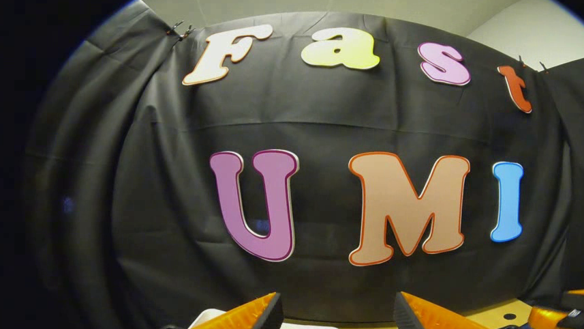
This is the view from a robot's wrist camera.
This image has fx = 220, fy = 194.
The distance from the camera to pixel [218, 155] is 584 mm.
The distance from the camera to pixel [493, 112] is 510 mm.
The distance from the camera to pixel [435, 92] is 558 mm.
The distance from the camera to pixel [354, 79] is 596 mm.
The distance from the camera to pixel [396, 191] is 498 mm.
